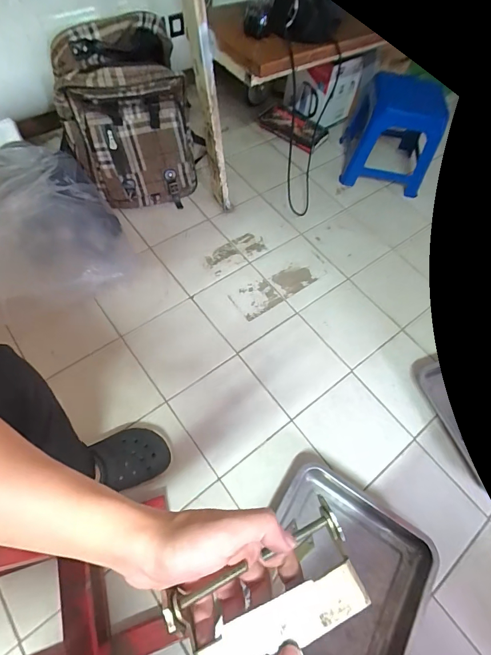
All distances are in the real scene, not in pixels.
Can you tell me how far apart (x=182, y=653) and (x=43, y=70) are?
124.1 centimetres

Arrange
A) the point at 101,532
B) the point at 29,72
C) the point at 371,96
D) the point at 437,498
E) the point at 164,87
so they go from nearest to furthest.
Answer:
the point at 101,532
the point at 437,498
the point at 164,87
the point at 29,72
the point at 371,96

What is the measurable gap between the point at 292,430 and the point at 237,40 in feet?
2.723

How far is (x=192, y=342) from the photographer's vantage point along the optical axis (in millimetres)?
835

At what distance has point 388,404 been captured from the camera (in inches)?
31.21

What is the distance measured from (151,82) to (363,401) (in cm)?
83.7

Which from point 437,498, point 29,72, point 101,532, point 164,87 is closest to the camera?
point 101,532

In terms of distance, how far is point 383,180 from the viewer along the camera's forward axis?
42.71 inches

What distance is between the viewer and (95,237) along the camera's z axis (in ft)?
2.812

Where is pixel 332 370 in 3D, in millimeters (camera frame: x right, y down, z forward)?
(204, 101, 820)

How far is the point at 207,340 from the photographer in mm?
840

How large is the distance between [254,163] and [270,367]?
2.227ft

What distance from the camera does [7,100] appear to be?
3.194 ft

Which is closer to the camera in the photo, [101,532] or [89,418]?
[101,532]

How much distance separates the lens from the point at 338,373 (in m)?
0.817

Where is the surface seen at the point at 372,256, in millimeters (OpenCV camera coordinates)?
(355, -197, 977)

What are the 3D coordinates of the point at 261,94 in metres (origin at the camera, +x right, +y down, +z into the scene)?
(0.053, -0.792, 1.187)

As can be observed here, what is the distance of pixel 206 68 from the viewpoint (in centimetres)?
76.0

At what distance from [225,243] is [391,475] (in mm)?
697

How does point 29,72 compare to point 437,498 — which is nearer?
point 437,498

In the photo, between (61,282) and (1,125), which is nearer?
(61,282)

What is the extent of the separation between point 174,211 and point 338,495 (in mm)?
833

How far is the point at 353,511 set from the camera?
677 mm
